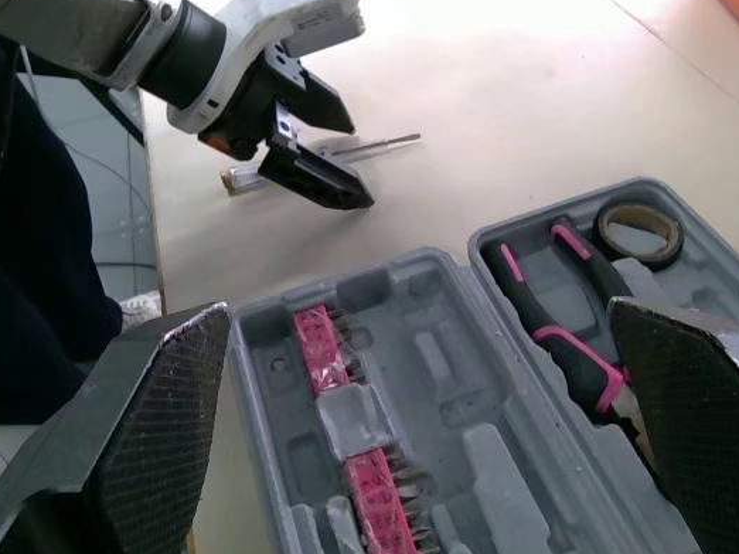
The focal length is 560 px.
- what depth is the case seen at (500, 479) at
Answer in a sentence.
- From the viewpoint of this photo, the case seen at (500, 479) is 22.1 cm away.
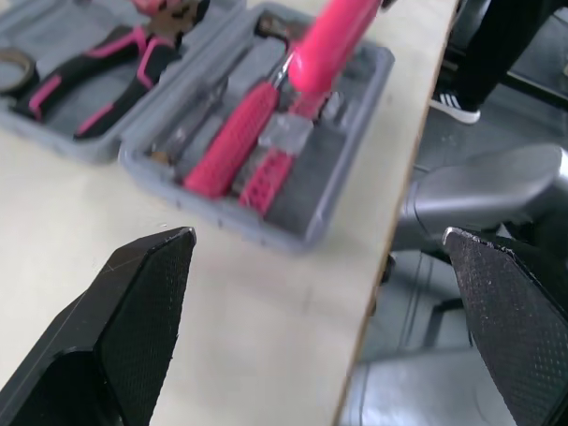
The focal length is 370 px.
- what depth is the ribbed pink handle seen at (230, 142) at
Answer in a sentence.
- From the viewpoint of this photo, the ribbed pink handle seen at (230, 142) is 22.0 cm away.
